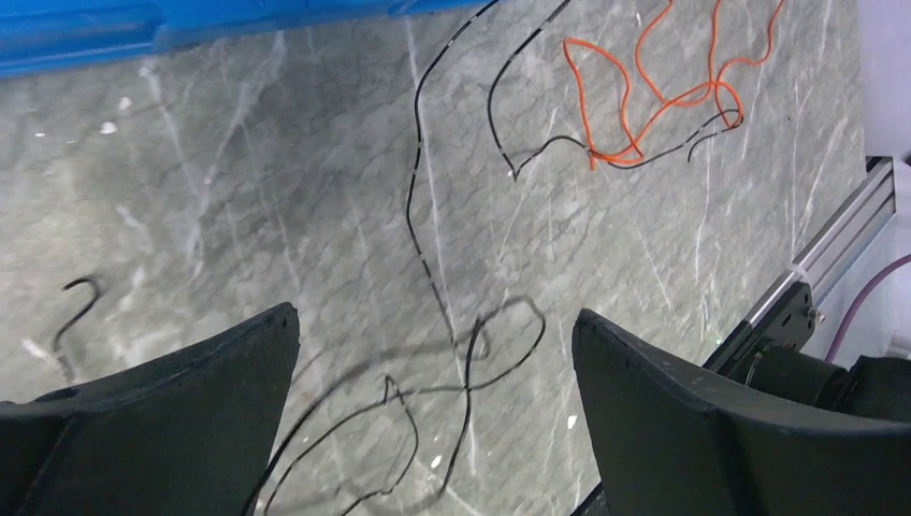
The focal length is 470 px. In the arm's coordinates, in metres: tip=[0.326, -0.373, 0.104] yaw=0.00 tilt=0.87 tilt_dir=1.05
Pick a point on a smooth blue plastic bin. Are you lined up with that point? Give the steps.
Smooth blue plastic bin: at (58, 32)
Going straight down, the gripper lands at: (350, 272)
Offset right in the picture ≈ -0.093 m
Offset up in the picture ≈ 0.079 m
Picture right, in the arm's axes = (cos(yaw), sin(yaw)) = (cos(0.00), sin(0.00)) = (1.000, 0.000)
Picture up, in the arm's axes = (-sin(yaw), cos(yaw)) = (0.000, 1.000)
Move = offset right * picture right + offset up * picture up = -0.093 * (1.000, 0.000) + 0.079 * (0.000, 1.000) = (-0.093, 0.079) m
Target = tip + move = (0.326, -0.373) + (-0.093, 0.079) = (0.233, -0.294) m
Distance to move = sqrt((-0.093)^2 + 0.079^2) = 0.122 m
Lined up (within 0.02 m)? 0.122 >= 0.02, so no
